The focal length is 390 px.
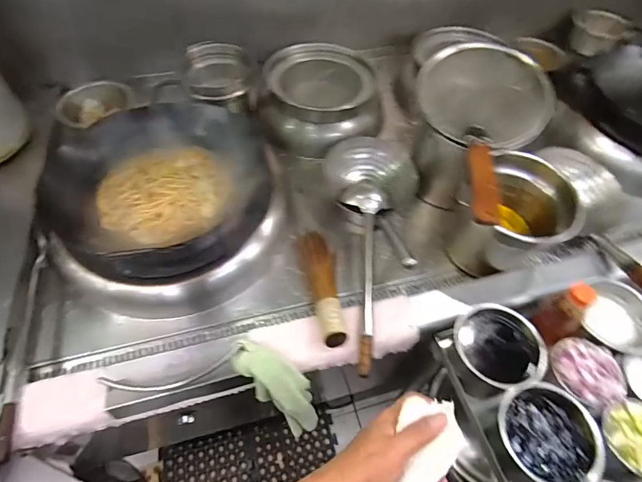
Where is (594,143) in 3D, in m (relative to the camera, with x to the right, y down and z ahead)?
(0.831, -0.296, 1.171)

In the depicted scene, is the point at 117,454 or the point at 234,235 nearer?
the point at 234,235

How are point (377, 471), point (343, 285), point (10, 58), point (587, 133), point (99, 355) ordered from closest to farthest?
1. point (377, 471)
2. point (99, 355)
3. point (343, 285)
4. point (10, 58)
5. point (587, 133)

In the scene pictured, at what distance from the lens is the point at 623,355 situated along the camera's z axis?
73.2 centimetres

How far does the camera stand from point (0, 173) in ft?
3.37

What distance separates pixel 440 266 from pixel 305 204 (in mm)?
366

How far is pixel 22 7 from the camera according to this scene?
3.368 ft

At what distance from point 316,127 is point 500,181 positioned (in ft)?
1.77

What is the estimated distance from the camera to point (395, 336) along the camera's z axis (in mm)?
778

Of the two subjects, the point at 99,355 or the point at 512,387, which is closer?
the point at 512,387

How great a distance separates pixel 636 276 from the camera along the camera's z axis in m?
0.84

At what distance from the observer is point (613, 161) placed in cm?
116.2

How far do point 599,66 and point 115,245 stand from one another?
1.62m

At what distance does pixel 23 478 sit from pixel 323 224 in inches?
52.36

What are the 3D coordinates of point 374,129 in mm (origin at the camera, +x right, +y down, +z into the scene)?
(169, -354, 1220)

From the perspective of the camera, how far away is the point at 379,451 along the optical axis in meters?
0.35

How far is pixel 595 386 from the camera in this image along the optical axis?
699 millimetres

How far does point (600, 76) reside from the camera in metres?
1.35

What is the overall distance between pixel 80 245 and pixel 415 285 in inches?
27.56

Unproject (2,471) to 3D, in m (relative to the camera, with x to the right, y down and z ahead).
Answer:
(-1.070, 0.774, 1.295)

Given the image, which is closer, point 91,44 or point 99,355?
point 99,355

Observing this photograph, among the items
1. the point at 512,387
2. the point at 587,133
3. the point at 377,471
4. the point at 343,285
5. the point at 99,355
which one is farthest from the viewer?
the point at 587,133

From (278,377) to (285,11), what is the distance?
144.5 centimetres
